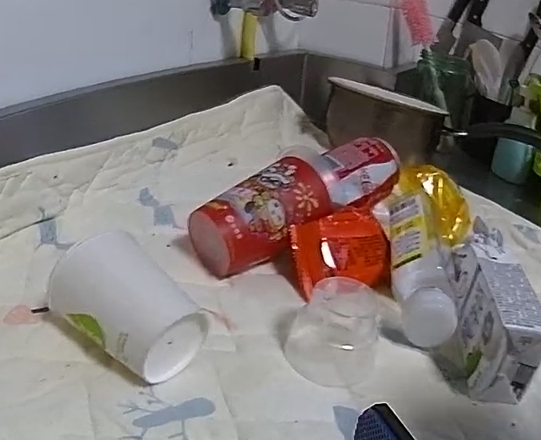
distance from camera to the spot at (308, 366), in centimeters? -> 31.4 cm
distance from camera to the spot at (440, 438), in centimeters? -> 27.3 cm
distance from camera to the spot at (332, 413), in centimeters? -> 28.2 cm
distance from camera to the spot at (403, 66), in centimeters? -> 82.4 cm
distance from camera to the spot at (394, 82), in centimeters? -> 80.1 cm
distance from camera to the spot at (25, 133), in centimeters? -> 38.4 cm
